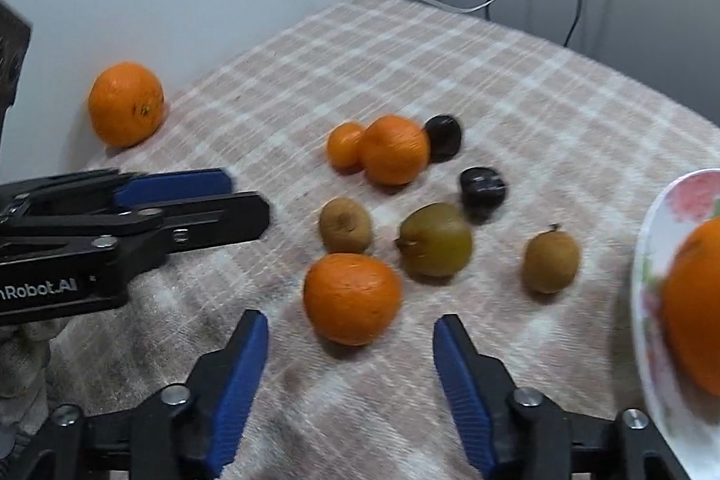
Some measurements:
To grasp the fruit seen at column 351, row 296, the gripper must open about 3.6 cm.
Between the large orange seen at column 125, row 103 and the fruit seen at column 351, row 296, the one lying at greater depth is the large orange.
